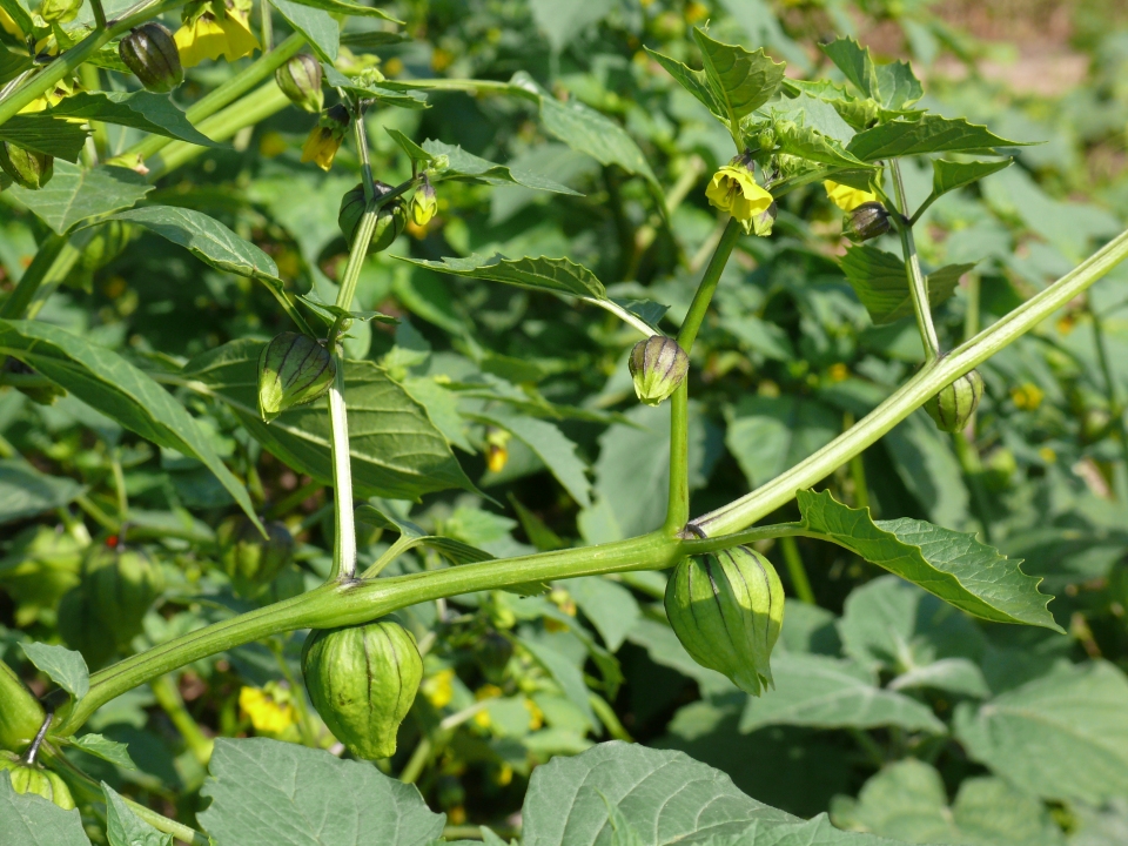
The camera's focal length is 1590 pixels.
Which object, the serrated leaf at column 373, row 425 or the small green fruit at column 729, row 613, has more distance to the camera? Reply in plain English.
As for the serrated leaf at column 373, row 425 and the small green fruit at column 729, row 613, the farther away is the serrated leaf.
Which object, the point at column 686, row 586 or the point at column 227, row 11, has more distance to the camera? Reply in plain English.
As for the point at column 686, row 586 and the point at column 227, row 11, the farther away is the point at column 227, row 11.
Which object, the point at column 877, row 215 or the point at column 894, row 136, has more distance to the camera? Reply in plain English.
As for the point at column 877, row 215 and the point at column 894, row 136, the farther away is the point at column 877, row 215.
